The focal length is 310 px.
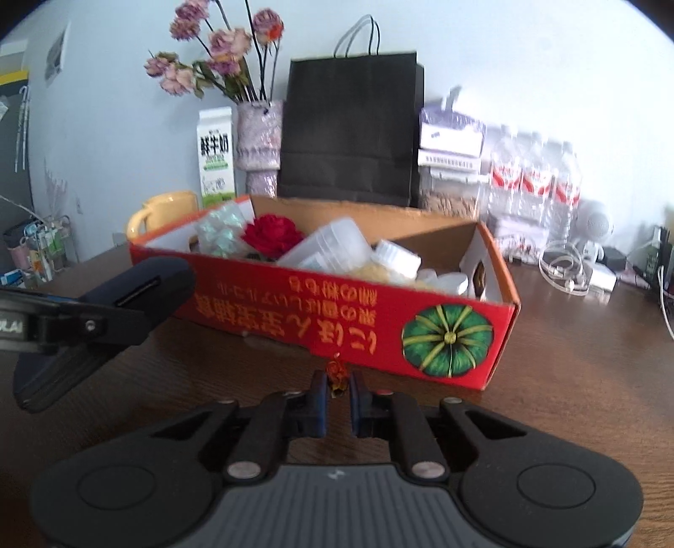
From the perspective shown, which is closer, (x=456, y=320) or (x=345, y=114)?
(x=456, y=320)

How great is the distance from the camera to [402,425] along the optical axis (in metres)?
0.075

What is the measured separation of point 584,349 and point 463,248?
0.197m

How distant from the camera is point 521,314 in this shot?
299 millimetres

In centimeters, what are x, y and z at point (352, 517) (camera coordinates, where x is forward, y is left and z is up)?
(4.3, -0.2, -3.5)

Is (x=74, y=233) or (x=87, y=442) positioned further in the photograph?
(x=74, y=233)

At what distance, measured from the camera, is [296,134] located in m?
0.530

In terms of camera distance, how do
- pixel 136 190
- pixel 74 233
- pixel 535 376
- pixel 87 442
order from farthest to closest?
1. pixel 74 233
2. pixel 136 190
3. pixel 535 376
4. pixel 87 442

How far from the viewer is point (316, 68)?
0.459 m

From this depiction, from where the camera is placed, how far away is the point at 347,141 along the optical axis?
1.651 ft

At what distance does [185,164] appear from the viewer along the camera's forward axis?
78.4 cm

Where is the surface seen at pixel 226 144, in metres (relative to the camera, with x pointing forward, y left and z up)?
(0.542, 0.223, 0.319)

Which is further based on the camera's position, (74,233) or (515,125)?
(74,233)

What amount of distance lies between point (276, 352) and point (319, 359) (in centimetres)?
3.4

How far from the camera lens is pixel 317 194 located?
1.853 ft

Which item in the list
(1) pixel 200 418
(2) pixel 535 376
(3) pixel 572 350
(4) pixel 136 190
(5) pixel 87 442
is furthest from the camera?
(4) pixel 136 190

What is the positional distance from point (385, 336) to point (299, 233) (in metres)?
0.157

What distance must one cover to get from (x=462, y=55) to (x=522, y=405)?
605 millimetres

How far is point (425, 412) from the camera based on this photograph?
8.8 centimetres

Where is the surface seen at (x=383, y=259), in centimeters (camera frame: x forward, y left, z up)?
(24.1, -3.5, 3.4)

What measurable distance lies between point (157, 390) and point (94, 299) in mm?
85

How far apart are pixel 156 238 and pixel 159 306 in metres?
0.166

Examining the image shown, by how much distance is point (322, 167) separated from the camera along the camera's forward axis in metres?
0.541
